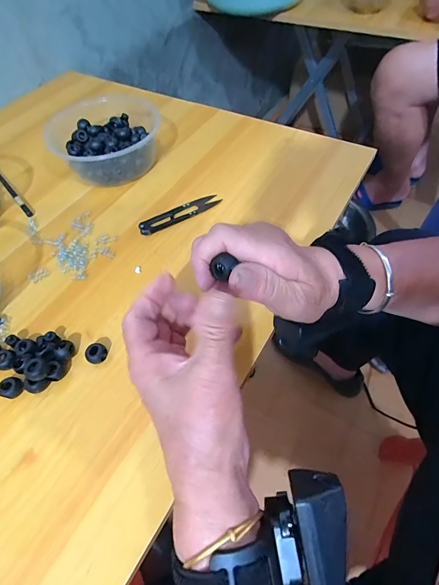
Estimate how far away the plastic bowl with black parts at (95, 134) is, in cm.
41.9
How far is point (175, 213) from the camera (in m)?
0.37
